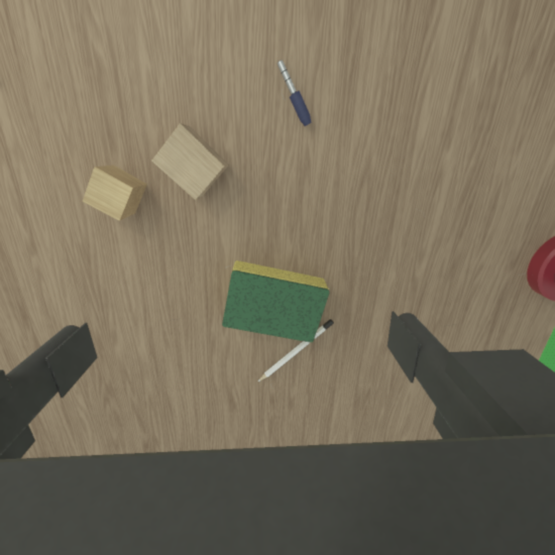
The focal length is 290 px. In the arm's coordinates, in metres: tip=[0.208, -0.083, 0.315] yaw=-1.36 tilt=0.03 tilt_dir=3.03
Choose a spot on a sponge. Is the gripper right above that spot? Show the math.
Sponge: at (275, 301)
Going straight down, the gripper lands at: (262, 204)
Offset right in the picture ≈ 0.011 m
Offset up in the picture ≈ -0.105 m
Picture right, in the arm's axes = (cos(yaw), sin(yaw)) = (cos(-1.36), sin(-1.36)) = (0.209, -0.978)
Picture up, in the arm's axes = (-sin(yaw), cos(yaw)) = (0.978, 0.209)
Move = offset right × picture right + offset up × picture up = 0.011 × (0.209, -0.978) + (-0.105) × (0.978, 0.209) = (-0.100, -0.033) m
Goal = tip + move = (0.208, -0.083) + (-0.100, -0.033) = (0.108, -0.116) m
Distance to move = √((-0.100)² + (-0.033)²) = 0.105 m
Lined up (within 0.02 m)? 0.105 ≥ 0.02, so no
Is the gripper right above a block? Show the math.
Block: at (189, 162)
Going straight down, the gripper lands at: (262, 204)
Offset right in the picture ≈ -0.067 m
Offset up in the picture ≈ 0.047 m
Picture right, in the arm's axes = (cos(yaw), sin(yaw)) = (cos(-1.36), sin(-1.36)) = (0.209, -0.978)
Picture up, in the arm's axes = (-sin(yaw), cos(yaw)) = (0.978, 0.209)
Move = offset right × picture right + offset up × picture up = -0.067 × (0.209, -0.978) + 0.047 × (0.978, 0.209) = (0.032, 0.075) m
Goal = tip + move = (0.208, -0.083) + (0.032, 0.075) = (0.240, -0.008) m
Distance to move = √(0.032² + 0.075²) = 0.082 m
Lined up (within 0.02 m)? 0.082 ≥ 0.02, so no
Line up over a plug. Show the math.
Plug: at (295, 96)
Going straight down, the gripper lands at: (262, 204)
Offset right in the picture ≈ 0.036 m
Offset up in the picture ≈ 0.103 m
Picture right, in the arm's axes = (cos(yaw), sin(yaw)) = (cos(-1.36), sin(-1.36)) = (0.209, -0.978)
Picture up, in the arm's axes = (-sin(yaw), cos(yaw)) = (0.978, 0.209)
Move = offset right × picture right + offset up × picture up = 0.036 × (0.209, -0.978) + 0.103 × (0.978, 0.209) = (0.108, -0.014) m
Goal = tip + move = (0.208, -0.083) + (0.108, -0.014) = (0.316, -0.097) m
Distance to move = √(0.108² + (-0.014)²) = 0.109 m
Already lined up (within 0.02 m)? 0.109 ≥ 0.02, so no
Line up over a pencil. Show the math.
Pencil: at (295, 350)
Going straight down, the gripper lands at: (262, 204)
Offset right in the picture ≈ 0.039 m
Offset up in the picture ≈ -0.197 m
Picture right, in the arm's axes = (cos(yaw), sin(yaw)) = (cos(-1.36), sin(-1.36)) = (0.209, -0.978)
Picture up, in the arm's axes = (-sin(yaw), cos(yaw)) = (0.978, 0.209)
Move = offset right × picture right + offset up × picture up = 0.039 × (0.209, -0.978) + (-0.197) × (0.978, 0.209) = (-0.185, -0.079) m
Goal = tip + move = (0.208, -0.083) + (-0.185, -0.079) = (0.023, -0.162) m
Distance to move = √((-0.185)² + (-0.079)²) = 0.201 m
Already lined up (within 0.02 m)? 0.201 ≥ 0.02, so no
